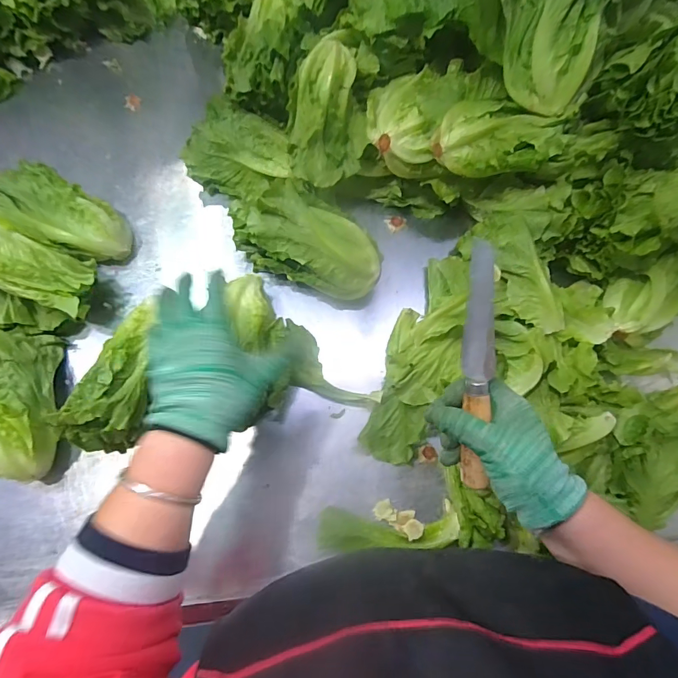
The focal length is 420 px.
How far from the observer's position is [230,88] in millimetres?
565

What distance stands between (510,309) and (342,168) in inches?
10.34

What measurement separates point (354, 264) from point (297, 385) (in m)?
0.15

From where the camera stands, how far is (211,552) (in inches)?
17.84

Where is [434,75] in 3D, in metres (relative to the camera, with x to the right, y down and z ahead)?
(0.114, -0.316, 0.504)

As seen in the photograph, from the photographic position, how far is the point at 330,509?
0.46 meters

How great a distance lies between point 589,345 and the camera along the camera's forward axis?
44.0 cm

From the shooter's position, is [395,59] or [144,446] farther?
[395,59]

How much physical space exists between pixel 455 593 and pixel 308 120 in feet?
1.58

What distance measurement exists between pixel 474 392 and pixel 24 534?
0.50m

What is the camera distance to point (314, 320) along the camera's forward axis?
833 millimetres

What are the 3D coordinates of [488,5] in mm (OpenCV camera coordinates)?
(156, -347, 438)

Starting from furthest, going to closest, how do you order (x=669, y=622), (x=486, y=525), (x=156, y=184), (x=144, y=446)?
(x=156, y=184) > (x=486, y=525) > (x=144, y=446) > (x=669, y=622)

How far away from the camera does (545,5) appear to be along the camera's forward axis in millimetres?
431

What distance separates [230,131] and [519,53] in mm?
347

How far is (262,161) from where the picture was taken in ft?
1.74

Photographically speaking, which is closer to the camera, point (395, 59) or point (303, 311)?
point (395, 59)

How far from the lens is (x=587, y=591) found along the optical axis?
0.25 metres

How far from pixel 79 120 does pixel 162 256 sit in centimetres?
26.9

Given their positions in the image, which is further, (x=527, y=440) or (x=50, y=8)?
(x=50, y=8)

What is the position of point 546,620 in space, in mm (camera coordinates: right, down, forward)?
(115, 156, 233)

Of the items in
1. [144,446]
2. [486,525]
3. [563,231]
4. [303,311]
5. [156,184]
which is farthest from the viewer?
[303,311]

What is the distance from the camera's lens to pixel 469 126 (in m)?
0.45
